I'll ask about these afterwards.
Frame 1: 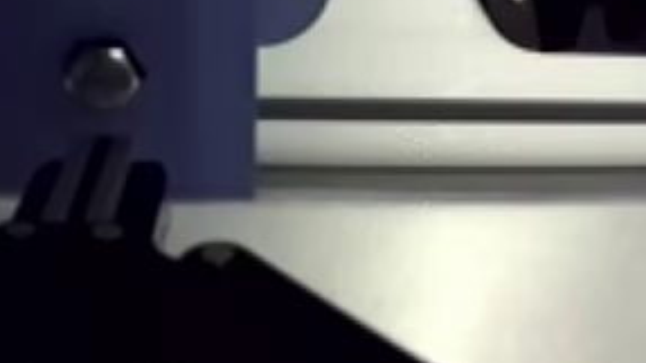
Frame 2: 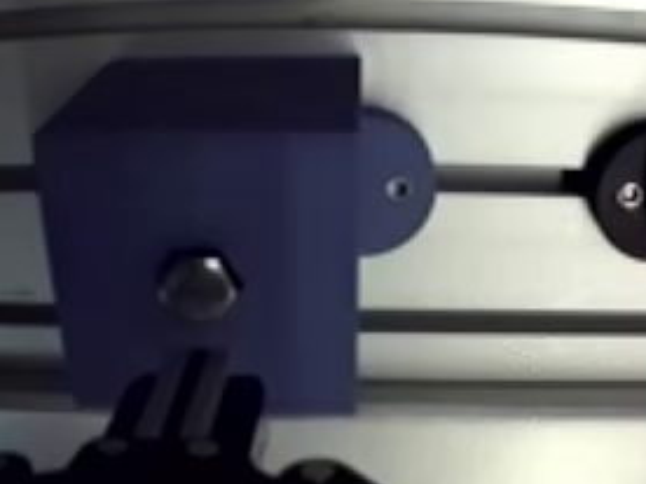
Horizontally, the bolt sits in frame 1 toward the left.
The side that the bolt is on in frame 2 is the left.
